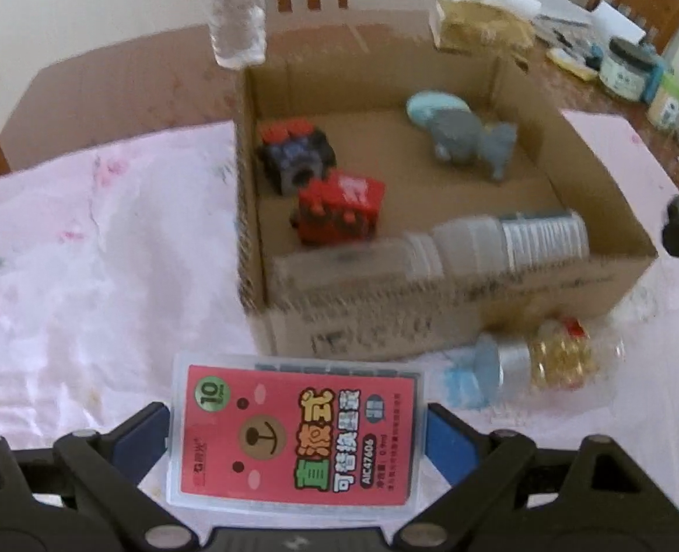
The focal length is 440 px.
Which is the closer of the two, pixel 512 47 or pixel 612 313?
pixel 612 313

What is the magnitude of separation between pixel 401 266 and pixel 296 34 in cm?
44.1

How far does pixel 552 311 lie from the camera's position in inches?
9.57

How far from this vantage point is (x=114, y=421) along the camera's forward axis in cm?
22.3

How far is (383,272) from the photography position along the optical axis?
0.225 m

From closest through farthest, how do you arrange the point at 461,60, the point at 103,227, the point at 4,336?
the point at 4,336 → the point at 103,227 → the point at 461,60

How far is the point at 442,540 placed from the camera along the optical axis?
5.8cm

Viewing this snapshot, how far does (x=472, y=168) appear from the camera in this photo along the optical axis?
1.122 feet

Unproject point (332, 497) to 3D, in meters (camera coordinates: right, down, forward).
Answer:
(-0.001, 0.068, 0.122)

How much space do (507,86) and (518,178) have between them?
103 millimetres

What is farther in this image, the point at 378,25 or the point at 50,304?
the point at 378,25

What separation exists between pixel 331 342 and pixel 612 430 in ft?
0.657

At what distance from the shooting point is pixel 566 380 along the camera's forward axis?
0.746ft

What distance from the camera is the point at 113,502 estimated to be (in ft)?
0.198

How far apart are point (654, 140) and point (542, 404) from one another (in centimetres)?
43.1

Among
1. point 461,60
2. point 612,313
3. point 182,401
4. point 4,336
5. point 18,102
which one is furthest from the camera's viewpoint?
point 18,102

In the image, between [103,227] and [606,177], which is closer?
[606,177]

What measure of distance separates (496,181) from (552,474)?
0.285 m

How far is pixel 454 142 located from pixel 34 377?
347 millimetres

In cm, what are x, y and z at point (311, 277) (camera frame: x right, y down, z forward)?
(-1.4, 0.1, 22.2)

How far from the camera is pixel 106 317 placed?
0.864 ft

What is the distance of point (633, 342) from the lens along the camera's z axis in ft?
0.892

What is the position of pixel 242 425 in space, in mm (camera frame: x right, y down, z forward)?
(-30, 46, 127)
